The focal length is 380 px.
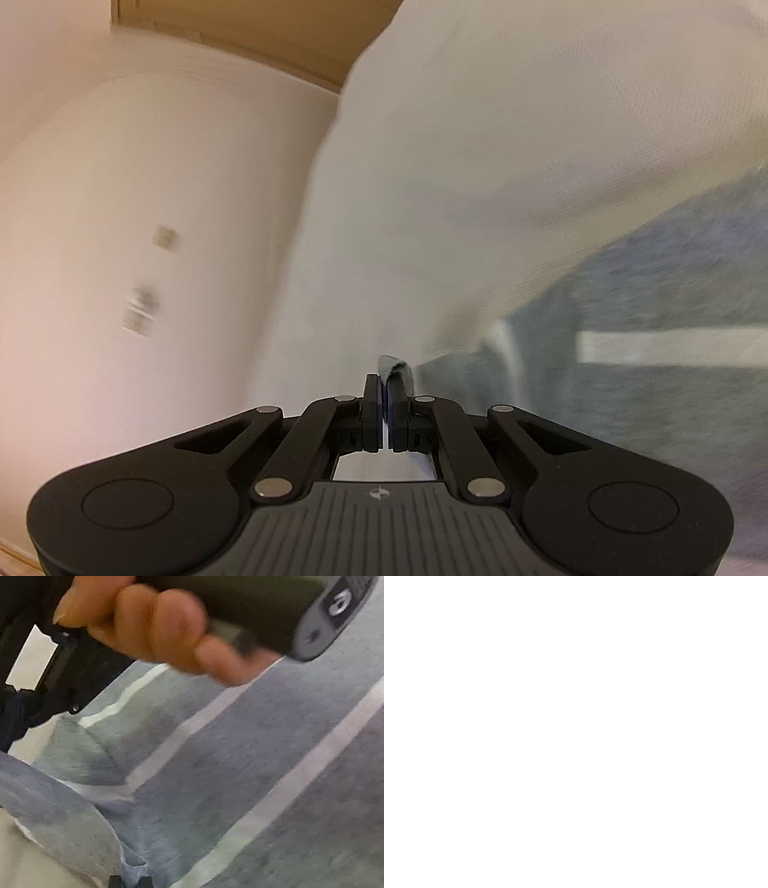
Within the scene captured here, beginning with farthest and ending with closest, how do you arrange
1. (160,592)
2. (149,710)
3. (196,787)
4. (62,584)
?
(149,710) > (196,787) > (62,584) > (160,592)

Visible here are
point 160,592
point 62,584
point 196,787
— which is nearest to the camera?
point 160,592

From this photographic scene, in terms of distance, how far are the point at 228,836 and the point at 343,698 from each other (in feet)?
0.34

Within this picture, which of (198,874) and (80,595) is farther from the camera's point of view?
(198,874)

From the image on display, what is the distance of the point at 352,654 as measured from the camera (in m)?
0.23

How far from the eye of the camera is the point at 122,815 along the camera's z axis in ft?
0.67

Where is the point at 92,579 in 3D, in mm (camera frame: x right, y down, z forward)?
(-31, -52, 117)

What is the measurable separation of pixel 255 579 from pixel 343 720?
0.416 feet

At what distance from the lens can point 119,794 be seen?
217 millimetres

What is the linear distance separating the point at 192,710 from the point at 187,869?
106mm

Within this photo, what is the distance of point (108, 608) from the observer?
0.12m

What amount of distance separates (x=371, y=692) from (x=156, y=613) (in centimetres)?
14.7

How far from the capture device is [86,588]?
0.12 m

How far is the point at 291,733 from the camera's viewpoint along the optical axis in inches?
8.16

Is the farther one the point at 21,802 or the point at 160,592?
the point at 21,802

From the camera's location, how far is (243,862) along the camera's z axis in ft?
0.55

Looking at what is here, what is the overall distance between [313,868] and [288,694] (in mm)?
109

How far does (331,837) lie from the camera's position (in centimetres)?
16.0

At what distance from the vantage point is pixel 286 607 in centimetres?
9.2

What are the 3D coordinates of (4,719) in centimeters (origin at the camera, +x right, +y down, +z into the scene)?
(-9.7, -0.9, 18.5)

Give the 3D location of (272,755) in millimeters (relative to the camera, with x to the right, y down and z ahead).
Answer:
(43, 11, 203)

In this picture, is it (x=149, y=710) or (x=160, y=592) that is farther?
(x=149, y=710)

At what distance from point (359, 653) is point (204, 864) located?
164 millimetres
